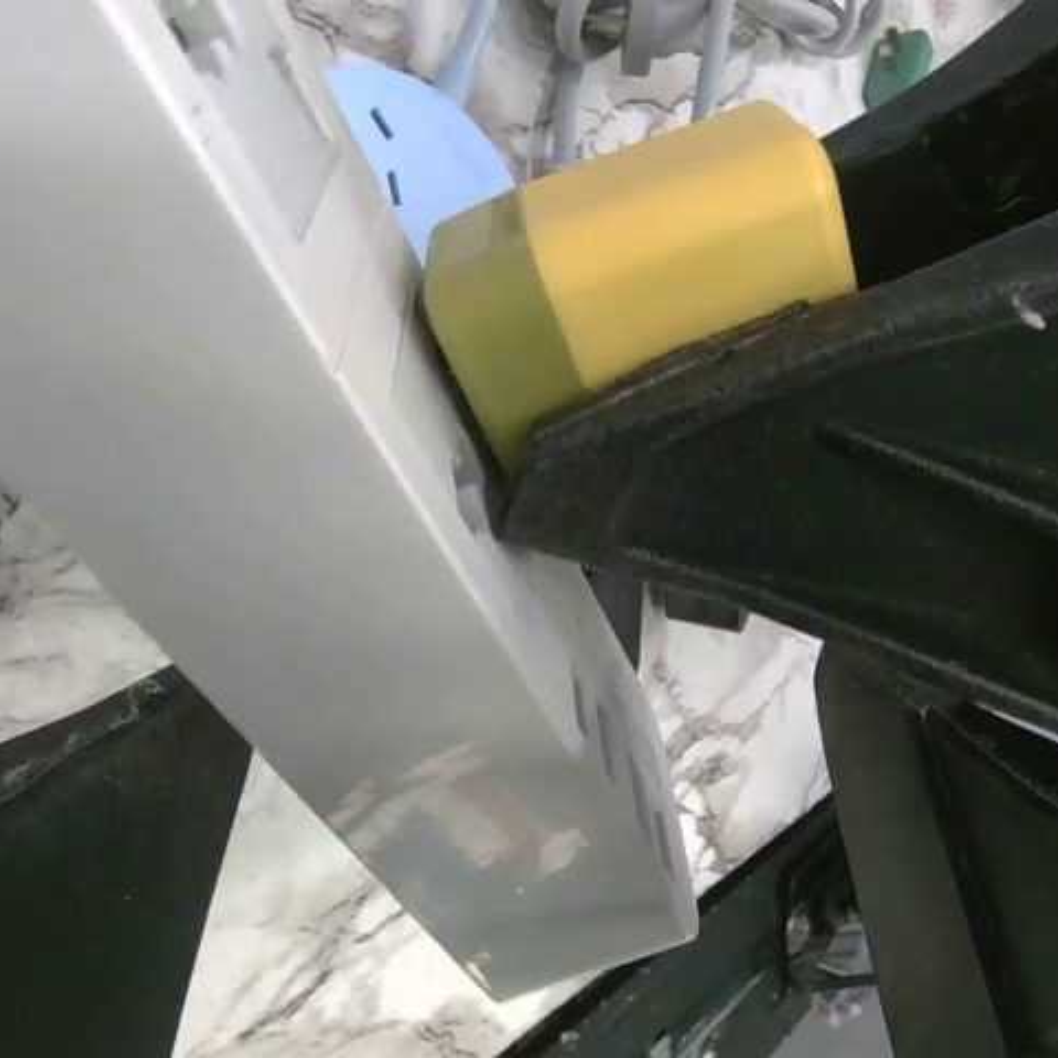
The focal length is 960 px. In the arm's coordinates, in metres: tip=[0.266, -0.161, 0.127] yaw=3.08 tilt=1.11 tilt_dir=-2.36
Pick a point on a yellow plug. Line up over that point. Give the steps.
Yellow plug: at (660, 243)
Where the gripper would land: (542, 660)
Offset right in the picture ≈ -0.027 m (measured in the arm's xy plane; from this camera angle, the point appears right of the landing spot)
Offset up in the picture ≈ 0.055 m
Picture right, in the arm's axes = (cos(yaw), sin(yaw)) = (cos(3.08), sin(3.08)) = (-0.998, 0.062)
Picture up, in the arm's axes = (-sin(yaw), cos(yaw)) = (-0.062, -0.998)
Move = offset right × picture right + offset up × picture up = -0.027 × (-0.998, 0.062) + 0.055 × (-0.062, -0.998) = (0.024, -0.057) m
Target = tip + move = (0.266, -0.161) + (0.024, -0.057) = (0.290, -0.218) m
Length of the move = √(0.024² + (-0.057)²) = 0.062 m
Lined up to begin with (within 0.02 m)? 0.062 ≥ 0.02, so no
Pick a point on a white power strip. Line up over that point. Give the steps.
White power strip: at (82, 208)
Where the gripper would land: (542, 660)
Offset right in the picture ≈ -0.077 m
Offset up in the picture ≈ 0.053 m
Picture right, in the arm's axes = (cos(yaw), sin(yaw)) = (cos(3.08), sin(3.08)) = (-0.998, 0.062)
Picture up, in the arm's axes = (-sin(yaw), cos(yaw)) = (-0.062, -0.998)
Move = offset right × picture right + offset up × picture up = -0.077 × (-0.998, 0.062) + 0.053 × (-0.062, -0.998) = (0.074, -0.058) m
Target = tip + move = (0.266, -0.161) + (0.074, -0.058) = (0.340, -0.219) m
Length of the move = √(0.074² + (-0.058)²) = 0.094 m
Lined up to begin with (within 0.02 m)? 0.094 ≥ 0.02, so no
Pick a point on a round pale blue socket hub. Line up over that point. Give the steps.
Round pale blue socket hub: at (439, 166)
Where the gripper would land: (542, 660)
Offset right in the picture ≈ 0.061 m (measured in the arm's xy plane; from this camera angle, the point appears left of the landing spot)
Offset up in the picture ≈ 0.098 m
Picture right, in the arm's axes = (cos(yaw), sin(yaw)) = (cos(3.08), sin(3.08)) = (-0.998, 0.062)
Picture up, in the arm's axes = (-sin(yaw), cos(yaw)) = (-0.062, -0.998)
Move = offset right × picture right + offset up × picture up = 0.061 × (-0.998, 0.062) + 0.098 × (-0.062, -0.998) = (-0.067, -0.094) m
Target = tip + move = (0.266, -0.161) + (-0.067, -0.094) = (0.199, -0.255) m
Length of the move = √((-0.067)² + (-0.094)²) = 0.115 m
Lined up to begin with (within 0.02 m)? 0.115 ≥ 0.02, so no
